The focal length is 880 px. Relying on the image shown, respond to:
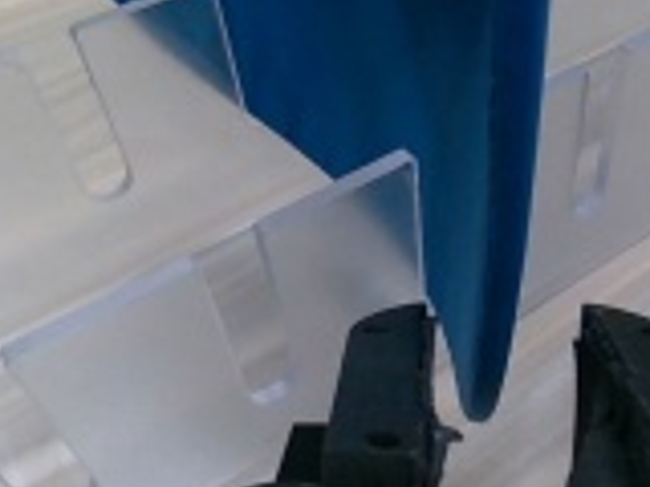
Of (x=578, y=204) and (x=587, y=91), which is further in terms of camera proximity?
(x=578, y=204)

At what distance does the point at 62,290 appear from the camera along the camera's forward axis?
0.214 m

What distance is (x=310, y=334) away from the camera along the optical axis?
15.6 cm

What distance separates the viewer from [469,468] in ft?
0.577

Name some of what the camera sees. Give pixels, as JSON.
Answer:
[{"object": "clear acrylic slotted rack", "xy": [180, 277]}]

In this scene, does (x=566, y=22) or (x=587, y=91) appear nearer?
(x=587, y=91)

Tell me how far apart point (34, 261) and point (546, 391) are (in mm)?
121

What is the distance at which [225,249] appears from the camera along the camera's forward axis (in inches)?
5.14

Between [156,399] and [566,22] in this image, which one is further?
[566,22]

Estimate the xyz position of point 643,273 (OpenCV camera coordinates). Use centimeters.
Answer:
(7.9, 0.7, 21.0)

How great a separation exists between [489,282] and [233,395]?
6.9 centimetres

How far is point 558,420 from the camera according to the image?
0.598 ft

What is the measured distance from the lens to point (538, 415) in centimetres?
18.3

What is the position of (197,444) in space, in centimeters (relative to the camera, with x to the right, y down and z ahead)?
(-2.2, 3.6, 15.7)

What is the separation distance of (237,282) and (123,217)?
83 mm

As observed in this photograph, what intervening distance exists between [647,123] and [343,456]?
0.431 ft

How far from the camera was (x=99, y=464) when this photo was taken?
14.4 cm

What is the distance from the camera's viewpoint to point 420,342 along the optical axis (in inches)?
3.93
